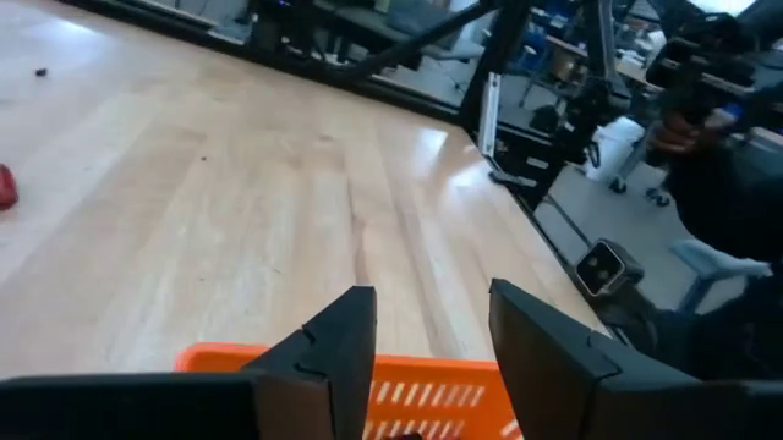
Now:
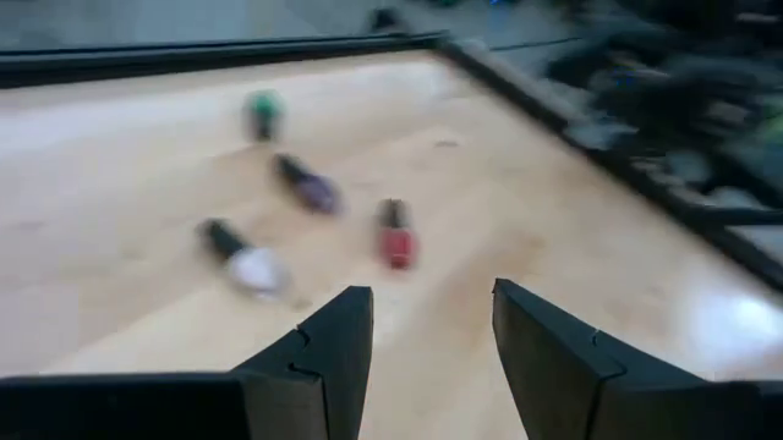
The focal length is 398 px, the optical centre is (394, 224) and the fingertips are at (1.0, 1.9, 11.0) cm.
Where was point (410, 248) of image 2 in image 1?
[12, 183]
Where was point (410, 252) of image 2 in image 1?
[13, 187]
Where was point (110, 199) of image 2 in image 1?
out of view
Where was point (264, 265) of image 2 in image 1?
out of view
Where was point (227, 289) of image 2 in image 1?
out of view
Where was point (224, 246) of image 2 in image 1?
out of view
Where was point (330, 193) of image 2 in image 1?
out of view
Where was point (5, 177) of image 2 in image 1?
out of view
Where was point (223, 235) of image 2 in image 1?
out of view
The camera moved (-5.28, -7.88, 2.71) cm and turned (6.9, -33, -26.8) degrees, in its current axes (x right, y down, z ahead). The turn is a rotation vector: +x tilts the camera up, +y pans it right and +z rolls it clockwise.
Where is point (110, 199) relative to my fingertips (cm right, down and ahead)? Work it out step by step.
Match in image 1: out of view, so can't triangulate
Depth ~ 24.0 cm
Right of the camera ~ -17.4 cm
Down from the camera ~ -1.5 cm
Offset = (right, down, depth) - fingertips = (-17.4, -1.5, 24.0) - (1.0, 1.9, 11.0) = (-18.4, -3.4, 13.0) cm
Between the fingers? no
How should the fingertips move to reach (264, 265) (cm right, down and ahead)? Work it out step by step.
Match in image 1: out of view, so can't triangulate
Depth ~ 23.4 cm
Right of the camera = (x - centre x) * depth / focal length = (264 - 394) * 23.4 / 398 = -7.6 cm
Down from the camera = (y - centre y) * depth / focal length = (265 - 224) * 23.4 / 398 = 2.4 cm
Offset = (right, down, depth) - fingertips = (-7.6, 2.4, 23.4) - (1.0, 1.9, 11.0) = (-8.6, 0.5, 12.4) cm
Between the fingers? no
